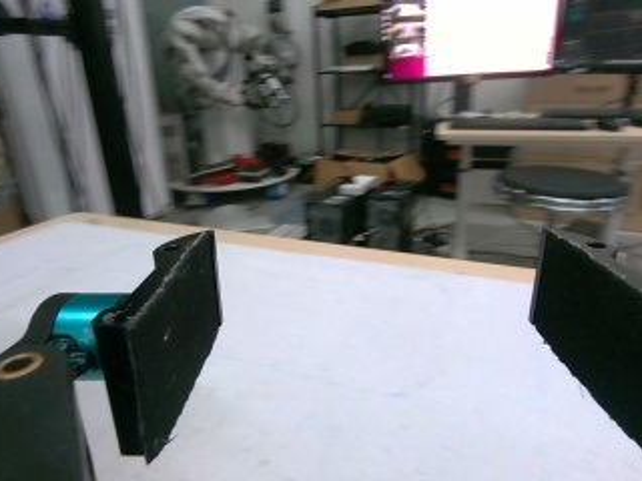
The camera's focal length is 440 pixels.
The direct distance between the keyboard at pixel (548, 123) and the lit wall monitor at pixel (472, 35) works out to 1.5 ft.
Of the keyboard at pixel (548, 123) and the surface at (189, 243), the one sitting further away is the keyboard at pixel (548, 123).
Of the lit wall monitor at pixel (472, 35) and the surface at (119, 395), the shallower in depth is the surface at (119, 395).
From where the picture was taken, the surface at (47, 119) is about 6.0 ft away.
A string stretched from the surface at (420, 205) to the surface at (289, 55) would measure 5.5 ft.
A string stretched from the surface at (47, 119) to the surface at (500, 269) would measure 6.5 ft.
